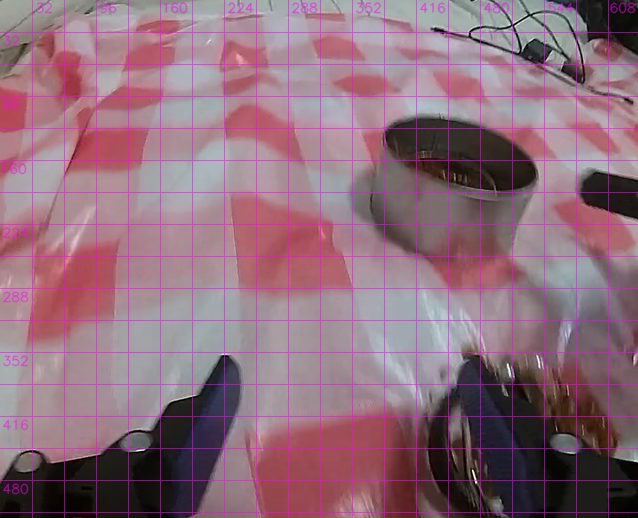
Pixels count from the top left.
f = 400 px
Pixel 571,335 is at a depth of 179 millimeters.
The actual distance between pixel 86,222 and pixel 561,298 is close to 261 millimeters.
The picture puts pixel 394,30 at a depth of 482 millimeters.
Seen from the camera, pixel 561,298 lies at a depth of 194 millimeters.
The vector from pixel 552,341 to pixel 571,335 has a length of 15 millimeters.
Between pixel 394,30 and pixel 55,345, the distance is 533 millimeters.
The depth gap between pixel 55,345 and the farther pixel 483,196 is 43 millimeters.
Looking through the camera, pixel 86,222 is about 186 millimeters away.
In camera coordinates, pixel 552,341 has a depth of 177 millimeters.
